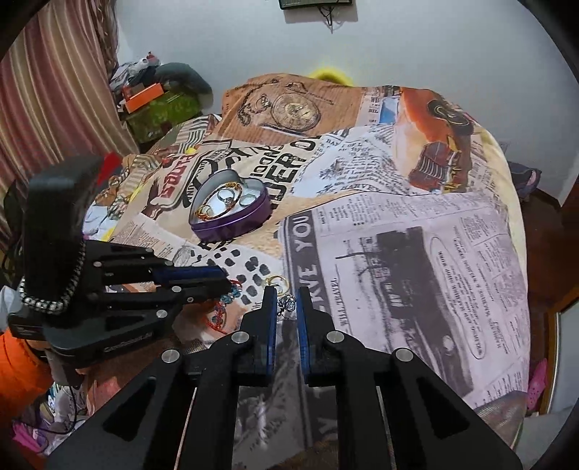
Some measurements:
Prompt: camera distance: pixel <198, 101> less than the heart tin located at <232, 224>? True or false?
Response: false

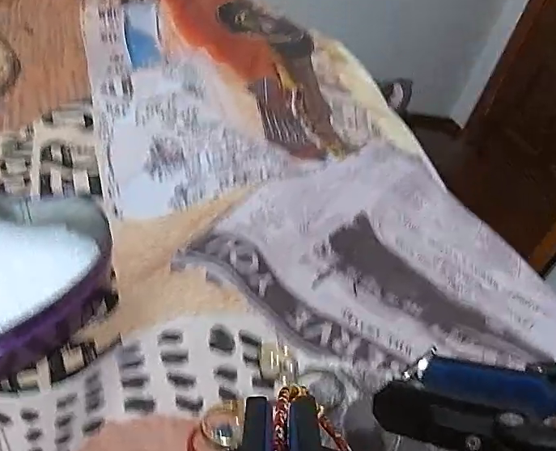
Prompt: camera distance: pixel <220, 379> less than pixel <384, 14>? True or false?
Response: true

